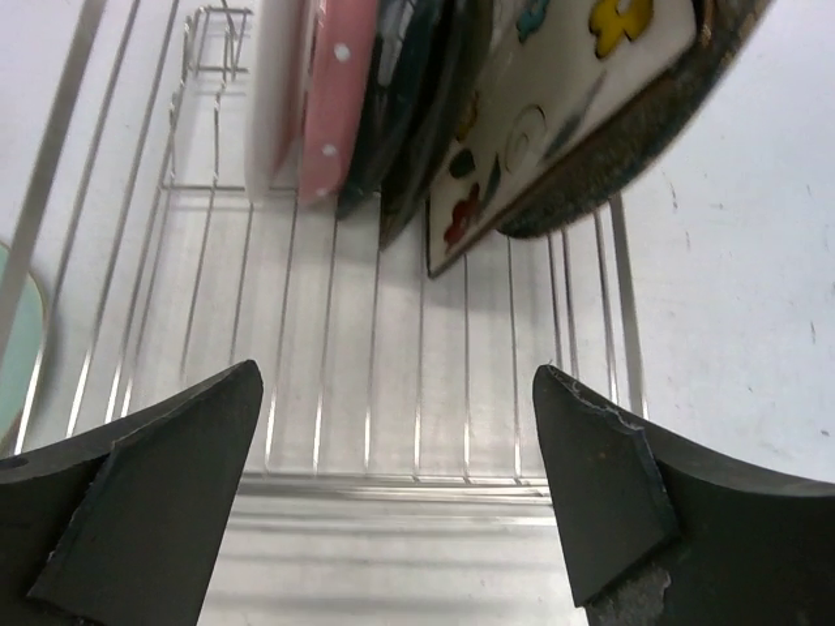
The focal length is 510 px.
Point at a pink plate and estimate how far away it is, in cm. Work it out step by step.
Pixel: (346, 29)
Edges: (308, 97), (361, 104)
Apparent span = sqrt((361 - 308)^2 + (104 - 97)^2) = 53 px
Real span: about 2.5 cm
Depth = focal length * real span / apparent span = 510 * 2.5 / 53 = 24.1 cm
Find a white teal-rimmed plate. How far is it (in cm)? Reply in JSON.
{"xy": [28, 331], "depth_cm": 35.6}
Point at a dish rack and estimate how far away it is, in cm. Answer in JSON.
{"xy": [398, 372], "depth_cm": 34.5}
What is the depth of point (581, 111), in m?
0.213
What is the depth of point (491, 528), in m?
0.314
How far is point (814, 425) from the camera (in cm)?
33.3
